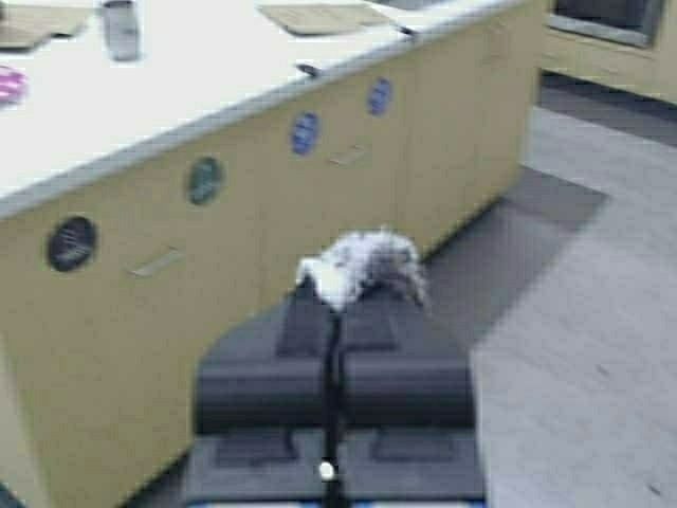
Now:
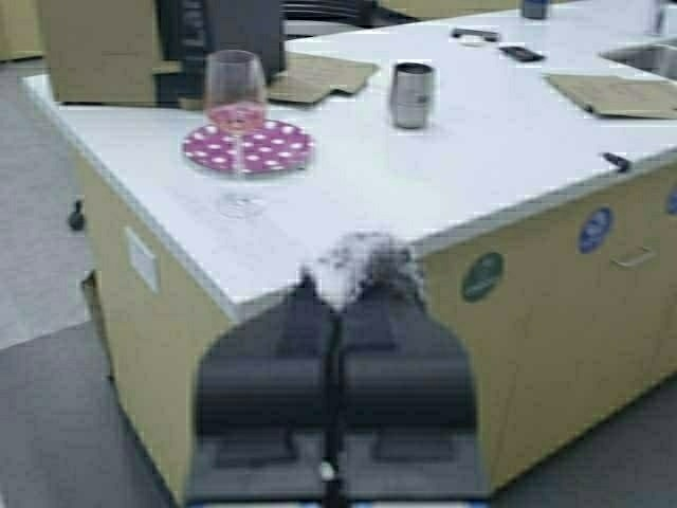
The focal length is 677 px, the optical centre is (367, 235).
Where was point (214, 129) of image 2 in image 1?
out of view
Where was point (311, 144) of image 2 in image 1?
[23, 80]
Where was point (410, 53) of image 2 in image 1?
out of view
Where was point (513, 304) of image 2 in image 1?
[242, 206]
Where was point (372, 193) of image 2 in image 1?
[81, 117]
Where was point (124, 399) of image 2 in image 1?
out of view
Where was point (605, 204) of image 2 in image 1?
[307, 110]
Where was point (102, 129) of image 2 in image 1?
out of view
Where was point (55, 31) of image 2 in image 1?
out of view
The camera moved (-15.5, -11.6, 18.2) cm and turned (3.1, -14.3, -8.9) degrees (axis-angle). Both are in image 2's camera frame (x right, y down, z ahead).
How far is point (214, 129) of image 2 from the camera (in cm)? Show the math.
Same point in image 1: out of view, so can't triangulate
Depth by eye ≈ 112.8 cm
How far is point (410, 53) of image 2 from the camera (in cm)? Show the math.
Same point in image 1: out of view, so can't triangulate
Depth by eye ≈ 161.2 cm
